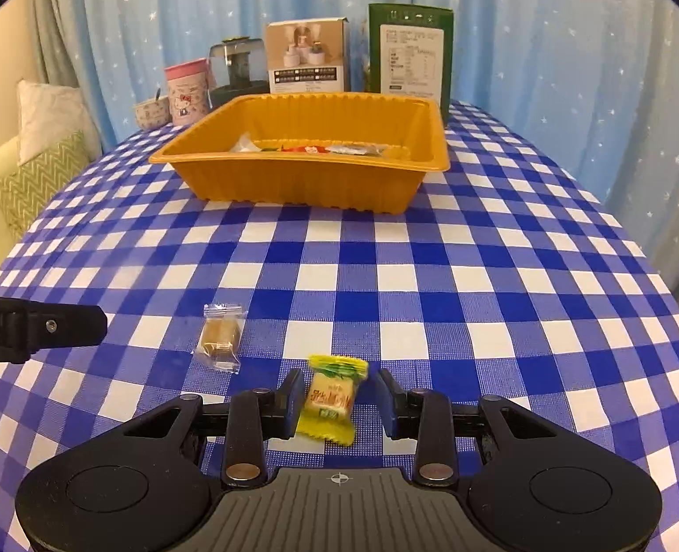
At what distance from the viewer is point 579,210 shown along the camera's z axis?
0.306m

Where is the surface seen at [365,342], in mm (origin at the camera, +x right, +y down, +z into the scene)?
(15, 38, 189)

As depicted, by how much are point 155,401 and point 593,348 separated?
282 millimetres

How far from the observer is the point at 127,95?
3.035 ft

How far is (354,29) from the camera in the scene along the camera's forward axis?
1.550 ft

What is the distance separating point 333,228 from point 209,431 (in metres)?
0.214

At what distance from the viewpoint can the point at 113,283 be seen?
0.235 meters

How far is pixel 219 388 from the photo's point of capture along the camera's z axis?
16.7 centimetres

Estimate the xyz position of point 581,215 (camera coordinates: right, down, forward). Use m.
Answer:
(0.275, -0.074, 0.297)

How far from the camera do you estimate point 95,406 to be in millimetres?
152

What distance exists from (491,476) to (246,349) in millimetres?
162

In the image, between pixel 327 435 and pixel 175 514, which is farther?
pixel 327 435

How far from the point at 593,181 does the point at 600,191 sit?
0.153 ft

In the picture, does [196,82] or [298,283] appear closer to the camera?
[298,283]

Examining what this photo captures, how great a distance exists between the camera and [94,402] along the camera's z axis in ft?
0.506

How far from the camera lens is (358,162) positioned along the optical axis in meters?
0.230

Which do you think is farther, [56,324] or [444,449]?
[56,324]

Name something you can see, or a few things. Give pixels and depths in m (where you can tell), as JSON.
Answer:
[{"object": "orange tray", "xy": [295, 187], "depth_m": 0.281}, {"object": "yellow-wrapped snack", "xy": [330, 399], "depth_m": 0.135}, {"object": "clear-wrapped brown snack", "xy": [219, 337]}]
